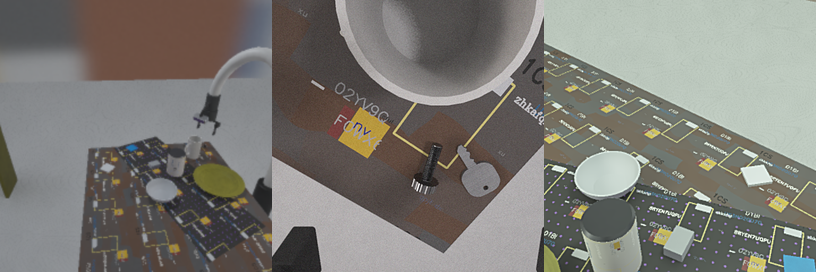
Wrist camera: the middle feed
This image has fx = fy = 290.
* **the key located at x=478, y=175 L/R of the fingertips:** right
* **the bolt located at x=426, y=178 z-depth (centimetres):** 20.8
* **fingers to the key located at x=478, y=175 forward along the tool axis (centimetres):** 10.9
